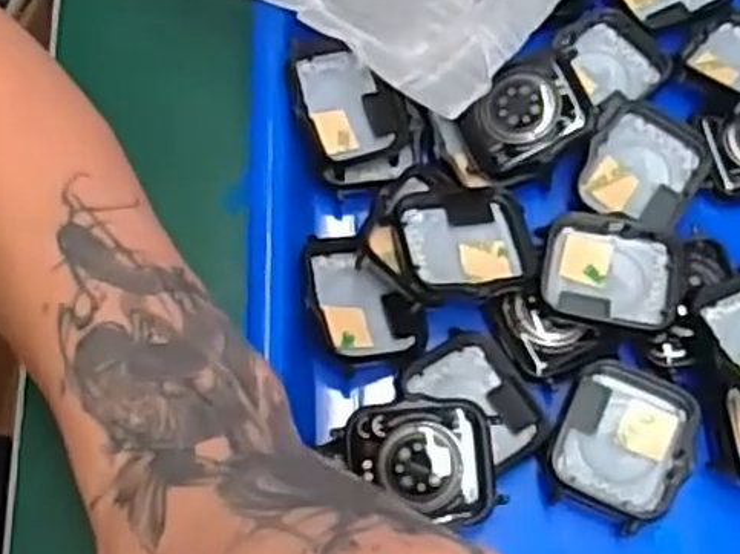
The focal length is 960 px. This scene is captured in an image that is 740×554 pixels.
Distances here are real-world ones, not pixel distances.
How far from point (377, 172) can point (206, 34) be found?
76 millimetres

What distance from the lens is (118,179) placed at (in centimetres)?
27.2

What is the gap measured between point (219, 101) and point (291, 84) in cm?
2.7

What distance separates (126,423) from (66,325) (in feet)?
0.112

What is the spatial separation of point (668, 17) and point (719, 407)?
14.8 cm

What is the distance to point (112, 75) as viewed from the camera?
33.8cm

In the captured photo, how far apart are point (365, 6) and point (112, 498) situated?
192 millimetres

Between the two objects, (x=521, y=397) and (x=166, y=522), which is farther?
(x=521, y=397)

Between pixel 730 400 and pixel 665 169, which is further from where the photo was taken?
pixel 665 169

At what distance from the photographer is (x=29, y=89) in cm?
28.8

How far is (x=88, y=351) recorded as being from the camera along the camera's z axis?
221 mm

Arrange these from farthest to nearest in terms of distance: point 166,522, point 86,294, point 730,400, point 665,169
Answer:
1. point 665,169
2. point 730,400
3. point 86,294
4. point 166,522

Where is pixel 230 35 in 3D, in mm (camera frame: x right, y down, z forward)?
(-48, -82, 326)

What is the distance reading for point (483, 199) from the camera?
0.321 metres

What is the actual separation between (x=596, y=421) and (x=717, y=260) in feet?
0.225

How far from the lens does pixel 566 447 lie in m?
0.287

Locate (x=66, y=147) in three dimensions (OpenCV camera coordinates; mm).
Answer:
(-86, -37, 271)

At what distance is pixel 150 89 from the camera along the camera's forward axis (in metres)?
0.336

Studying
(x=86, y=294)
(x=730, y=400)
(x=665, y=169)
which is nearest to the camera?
(x=86, y=294)

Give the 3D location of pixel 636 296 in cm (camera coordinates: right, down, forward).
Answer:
(8.4, 0.6, 30.4)

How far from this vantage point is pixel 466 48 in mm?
300

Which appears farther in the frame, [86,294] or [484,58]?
[484,58]

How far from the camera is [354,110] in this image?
340mm
